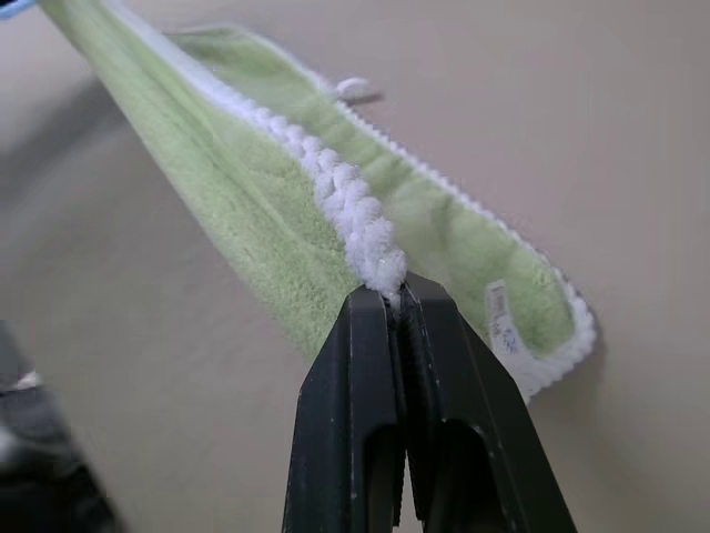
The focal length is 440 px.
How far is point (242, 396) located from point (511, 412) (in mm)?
176

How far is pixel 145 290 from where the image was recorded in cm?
26.8

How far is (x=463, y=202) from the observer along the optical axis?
0.243m

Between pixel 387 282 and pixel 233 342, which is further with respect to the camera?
pixel 233 342

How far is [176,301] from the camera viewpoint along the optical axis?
0.258 m

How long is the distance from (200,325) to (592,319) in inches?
7.84

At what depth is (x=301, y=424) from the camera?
0.061m

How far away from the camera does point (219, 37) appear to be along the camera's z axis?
37.8 cm

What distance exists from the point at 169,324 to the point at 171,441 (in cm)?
6.7

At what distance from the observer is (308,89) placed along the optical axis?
0.333m

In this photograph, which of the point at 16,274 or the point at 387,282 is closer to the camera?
the point at 387,282

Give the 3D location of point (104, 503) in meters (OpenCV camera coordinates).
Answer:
(-0.115, 0.112, 0.203)

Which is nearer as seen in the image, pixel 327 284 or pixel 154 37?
pixel 327 284

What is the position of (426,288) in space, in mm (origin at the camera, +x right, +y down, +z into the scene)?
(14, 4, 81)

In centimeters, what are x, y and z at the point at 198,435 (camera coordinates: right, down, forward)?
(-7.2, 8.1, 20.8)

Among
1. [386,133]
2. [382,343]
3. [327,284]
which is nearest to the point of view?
[382,343]

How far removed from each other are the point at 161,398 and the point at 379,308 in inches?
7.50

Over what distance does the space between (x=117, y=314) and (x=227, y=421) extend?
108 mm

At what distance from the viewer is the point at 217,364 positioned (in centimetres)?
22.7

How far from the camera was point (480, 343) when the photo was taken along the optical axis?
0.070 meters

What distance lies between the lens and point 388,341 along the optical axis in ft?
0.232

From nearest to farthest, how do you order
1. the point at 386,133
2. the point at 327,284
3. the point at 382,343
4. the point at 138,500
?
the point at 382,343 < the point at 327,284 < the point at 138,500 < the point at 386,133

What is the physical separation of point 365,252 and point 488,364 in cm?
3.5
